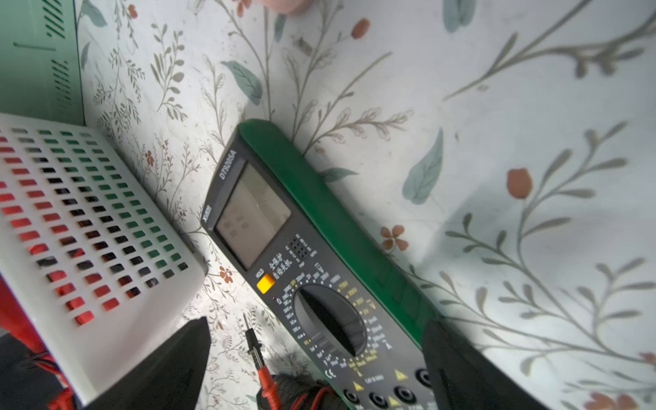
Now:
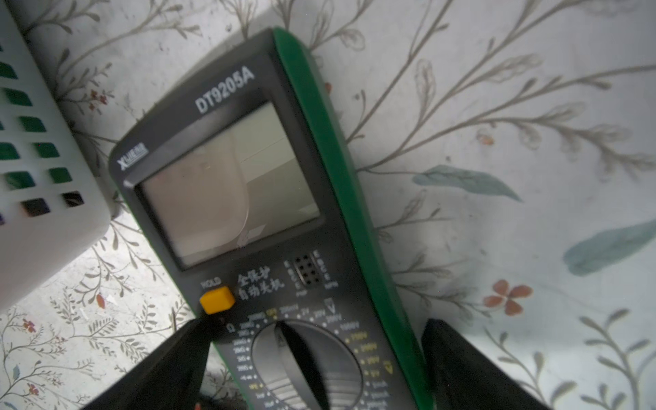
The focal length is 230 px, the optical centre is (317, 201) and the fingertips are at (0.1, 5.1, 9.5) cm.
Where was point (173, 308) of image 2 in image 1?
[248, 317]
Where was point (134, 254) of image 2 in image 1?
[222, 290]
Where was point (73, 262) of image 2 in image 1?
[201, 304]
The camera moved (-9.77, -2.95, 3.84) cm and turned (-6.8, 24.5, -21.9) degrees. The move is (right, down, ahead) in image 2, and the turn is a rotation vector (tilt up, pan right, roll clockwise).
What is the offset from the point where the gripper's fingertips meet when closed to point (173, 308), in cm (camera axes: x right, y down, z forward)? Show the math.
Match in image 1: (248, 317)
Lens distortion: small
With the camera's turn undone = (248, 317) rotated by (6.8, -24.5, 21.9) degrees = (77, 251)
Shift in x = 77 - 173 = -96 px
Pixels from centre = 77 - 317 = -240 px
Depth = (focal length * move right - pixels from centre * move ahead) / shift = (230 * (-9.77) - (-240) * 3.84) / (-96) = (-2247.1 - (-921.6)) / (-96) = -1325.5 / (-96) = 13.8 cm
Right of the camera: about -8.6 cm
Down from the camera: about 6.1 cm
From the fingertips = (right, down, depth) - fingertips = (-8.6, 6.1, 13.8) - (0.1, 5.1, 9.5) = (-8.7, 1.0, 4.3) cm
Between the fingers? no
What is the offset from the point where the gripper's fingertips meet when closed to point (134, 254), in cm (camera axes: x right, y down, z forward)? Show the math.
Match in image 1: (222, 290)
Lens distortion: small
With the camera's turn undone = (222, 290) rotated by (6.8, -24.5, 21.9) degrees = (45, 209)
Shift in x = 45 - 134 = -89 px
Pixels from centre = 45 - 317 = -272 px
Depth = (focal length * move right - pixels from centre * move ahead) / shift = (230 * (-9.77) - (-272) * 3.84) / (-89) = (-2247.1 - (-1044.48)) / (-89) = -1202.62 / (-89) = 13.5 cm
Right of the camera: about -10.7 cm
Down from the camera: about 2.9 cm
From the fingertips = (right, down, depth) - fingertips = (-10.7, 2.9, 13.5) - (0.1, 5.1, 9.5) = (-10.8, -2.2, 4.0) cm
Between the fingers? no
